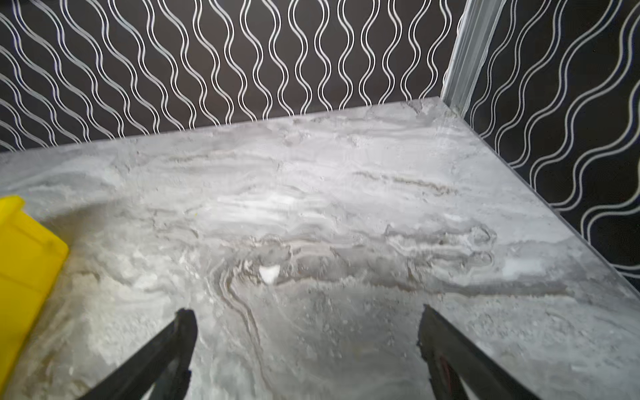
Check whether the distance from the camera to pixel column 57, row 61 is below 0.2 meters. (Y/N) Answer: N.
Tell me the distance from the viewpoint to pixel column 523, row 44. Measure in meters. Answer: 0.315 meters.
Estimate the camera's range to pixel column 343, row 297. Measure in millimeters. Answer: 200 millimeters.
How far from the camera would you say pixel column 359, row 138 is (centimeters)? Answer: 36.4 centimeters.
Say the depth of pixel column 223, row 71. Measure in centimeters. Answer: 42.9 centimeters.
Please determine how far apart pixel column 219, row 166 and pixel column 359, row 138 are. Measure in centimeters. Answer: 22.7 centimeters.
